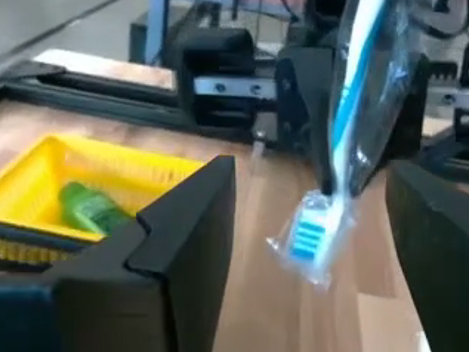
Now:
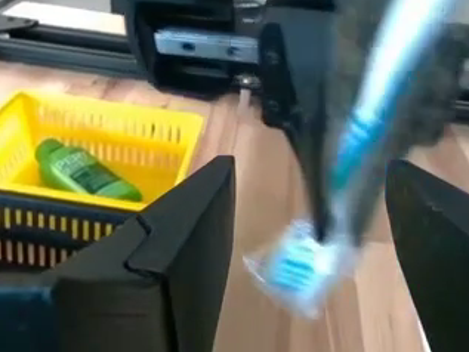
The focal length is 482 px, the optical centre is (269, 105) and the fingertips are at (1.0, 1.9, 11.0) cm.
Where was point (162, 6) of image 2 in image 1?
[202, 53]
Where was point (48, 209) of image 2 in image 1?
[69, 248]
